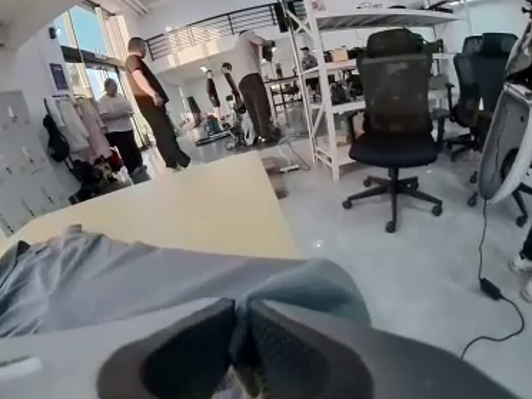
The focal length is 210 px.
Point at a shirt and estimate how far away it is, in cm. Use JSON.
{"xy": [133, 63], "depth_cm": 186.0}
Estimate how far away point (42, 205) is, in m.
1.711
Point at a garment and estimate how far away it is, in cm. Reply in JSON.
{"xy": [255, 93], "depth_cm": 229.3}
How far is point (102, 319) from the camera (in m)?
0.188
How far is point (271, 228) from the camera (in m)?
0.280
